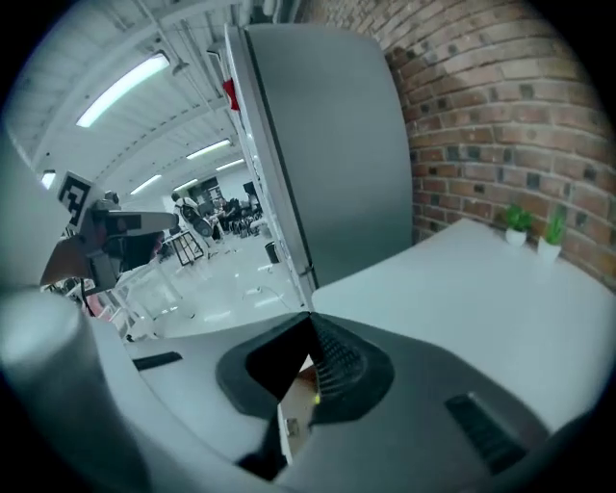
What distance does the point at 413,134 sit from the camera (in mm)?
429

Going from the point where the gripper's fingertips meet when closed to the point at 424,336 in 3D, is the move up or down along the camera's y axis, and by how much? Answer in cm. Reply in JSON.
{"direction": "down", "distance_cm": 7.6}

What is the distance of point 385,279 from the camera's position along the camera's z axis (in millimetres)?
272

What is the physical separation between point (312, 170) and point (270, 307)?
1268mm

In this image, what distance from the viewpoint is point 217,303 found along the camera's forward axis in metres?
1.501

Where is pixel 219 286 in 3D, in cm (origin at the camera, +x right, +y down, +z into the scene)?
(-125.6, 57.8, 181.7)

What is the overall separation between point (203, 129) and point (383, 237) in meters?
3.890

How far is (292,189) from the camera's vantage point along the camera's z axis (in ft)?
1.183

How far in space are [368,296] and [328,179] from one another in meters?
0.310

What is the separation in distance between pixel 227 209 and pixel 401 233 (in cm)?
381.3

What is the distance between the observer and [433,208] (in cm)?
49.0

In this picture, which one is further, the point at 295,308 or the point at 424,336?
the point at 295,308

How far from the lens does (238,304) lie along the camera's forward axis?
1.420 m

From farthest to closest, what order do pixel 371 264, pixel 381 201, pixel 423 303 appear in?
pixel 371 264
pixel 381 201
pixel 423 303

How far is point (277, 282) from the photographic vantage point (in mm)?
1586

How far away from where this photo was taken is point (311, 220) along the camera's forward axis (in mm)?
405

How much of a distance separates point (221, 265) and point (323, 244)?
2.580 meters

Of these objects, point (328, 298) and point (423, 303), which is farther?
point (328, 298)

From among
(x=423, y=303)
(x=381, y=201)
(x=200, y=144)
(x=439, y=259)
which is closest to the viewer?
(x=423, y=303)

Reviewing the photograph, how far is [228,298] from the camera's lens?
155.4 centimetres

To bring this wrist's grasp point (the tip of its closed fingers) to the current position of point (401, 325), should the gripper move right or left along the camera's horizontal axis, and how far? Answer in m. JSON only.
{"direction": "right", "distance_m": 0.146}

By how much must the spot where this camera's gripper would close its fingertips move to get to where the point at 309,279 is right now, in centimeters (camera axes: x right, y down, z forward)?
(0.6, 6.0, 36.3)

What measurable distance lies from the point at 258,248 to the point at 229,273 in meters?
0.708

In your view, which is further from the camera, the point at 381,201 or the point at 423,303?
the point at 381,201

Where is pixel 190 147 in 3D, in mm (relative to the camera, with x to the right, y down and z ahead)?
(-2902, -2368, 2545)

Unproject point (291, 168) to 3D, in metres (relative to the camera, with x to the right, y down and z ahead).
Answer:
(-0.047, -0.195, 0.341)

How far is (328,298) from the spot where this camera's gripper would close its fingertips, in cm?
17.9
